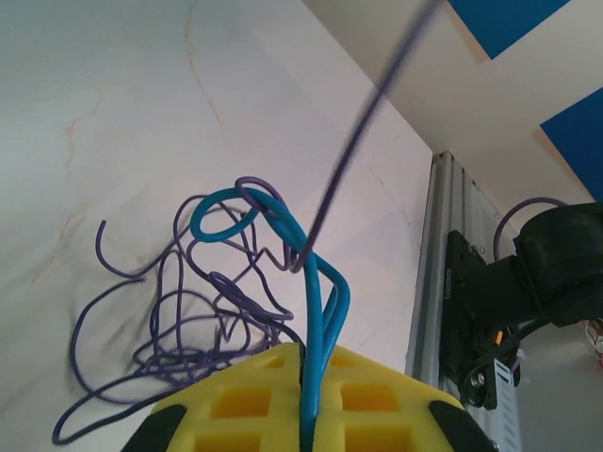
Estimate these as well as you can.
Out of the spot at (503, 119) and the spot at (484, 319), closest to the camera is the spot at (484, 319).
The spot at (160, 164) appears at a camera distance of 8.5 inches.
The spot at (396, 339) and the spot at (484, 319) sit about 4.5 inches from each other.
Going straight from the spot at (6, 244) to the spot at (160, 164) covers 3.5 inches.
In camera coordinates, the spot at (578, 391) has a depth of 19.3 inches.
